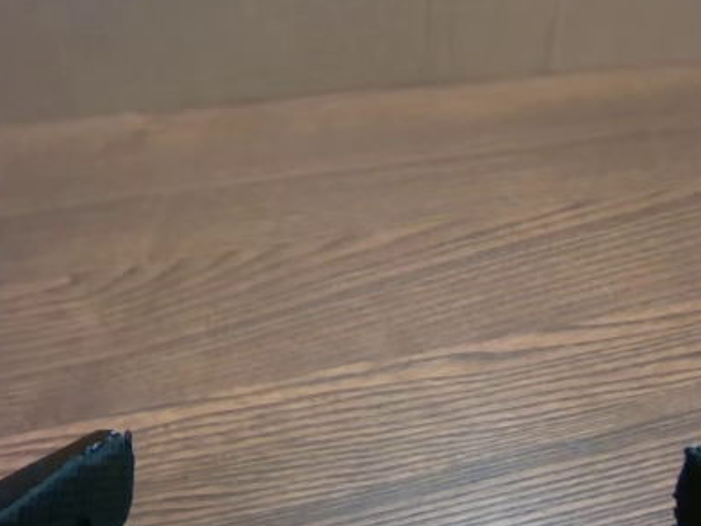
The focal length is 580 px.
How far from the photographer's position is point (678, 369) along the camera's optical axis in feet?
0.987

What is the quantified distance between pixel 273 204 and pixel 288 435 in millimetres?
209

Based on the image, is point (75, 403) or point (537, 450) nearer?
point (537, 450)

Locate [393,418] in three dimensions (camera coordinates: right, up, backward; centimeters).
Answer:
(2.2, -7.7, -28.9)

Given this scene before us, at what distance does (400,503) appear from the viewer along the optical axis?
0.254 metres

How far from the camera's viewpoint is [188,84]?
1.922 ft

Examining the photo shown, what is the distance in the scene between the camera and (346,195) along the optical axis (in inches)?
17.94

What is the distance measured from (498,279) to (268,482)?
189 mm

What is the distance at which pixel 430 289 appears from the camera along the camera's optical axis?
1.192 feet

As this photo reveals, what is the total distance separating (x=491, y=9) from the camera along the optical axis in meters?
0.593

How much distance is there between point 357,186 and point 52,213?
0.227 m

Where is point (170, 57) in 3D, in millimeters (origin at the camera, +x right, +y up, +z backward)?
(-169, 195, -568)

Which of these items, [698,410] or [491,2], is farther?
[491,2]

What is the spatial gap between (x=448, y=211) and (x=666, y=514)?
25.2 centimetres

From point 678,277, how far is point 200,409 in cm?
30.3

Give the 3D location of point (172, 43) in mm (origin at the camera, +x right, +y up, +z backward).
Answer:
(-166, 206, -561)

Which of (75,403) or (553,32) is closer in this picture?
(75,403)

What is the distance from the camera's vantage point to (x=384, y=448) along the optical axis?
276mm

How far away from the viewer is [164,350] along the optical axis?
0.335 m

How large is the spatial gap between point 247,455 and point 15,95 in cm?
45.7

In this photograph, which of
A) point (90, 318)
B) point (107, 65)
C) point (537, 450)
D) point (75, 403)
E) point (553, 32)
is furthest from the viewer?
point (553, 32)

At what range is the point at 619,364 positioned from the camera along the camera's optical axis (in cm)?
30.7

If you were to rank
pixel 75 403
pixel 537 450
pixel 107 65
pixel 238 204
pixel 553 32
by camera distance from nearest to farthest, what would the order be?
pixel 537 450 < pixel 75 403 < pixel 238 204 < pixel 107 65 < pixel 553 32
